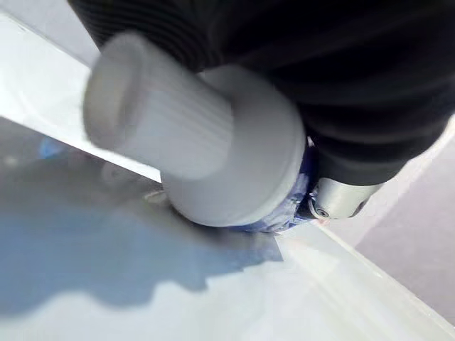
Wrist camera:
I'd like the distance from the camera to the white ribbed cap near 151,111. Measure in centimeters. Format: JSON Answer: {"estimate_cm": 5}
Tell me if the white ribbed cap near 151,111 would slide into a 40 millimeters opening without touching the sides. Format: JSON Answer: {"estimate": true}
